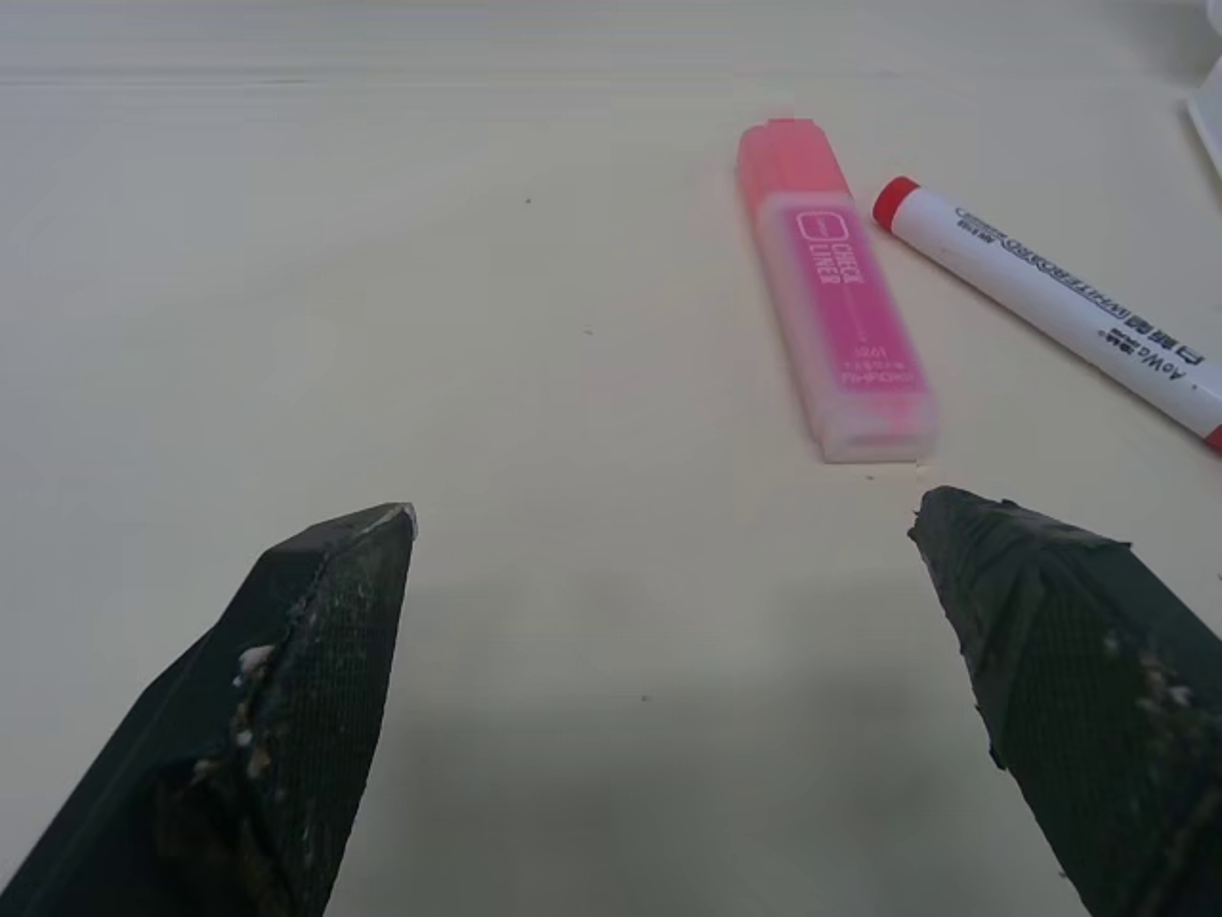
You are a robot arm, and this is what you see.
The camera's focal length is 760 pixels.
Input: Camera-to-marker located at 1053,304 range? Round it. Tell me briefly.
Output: Somewhere near 17 centimeters.
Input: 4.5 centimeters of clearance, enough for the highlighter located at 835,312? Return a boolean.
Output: true
